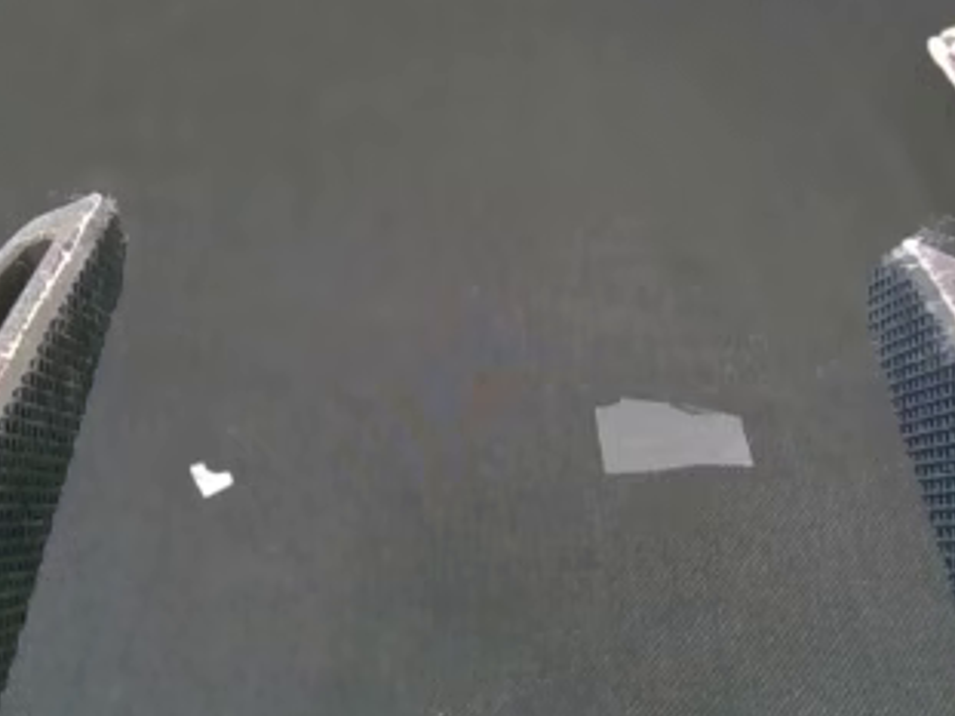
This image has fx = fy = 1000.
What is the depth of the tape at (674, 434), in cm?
41.2
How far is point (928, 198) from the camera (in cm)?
50.5
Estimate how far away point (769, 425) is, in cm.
40.5
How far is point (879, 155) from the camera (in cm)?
52.8
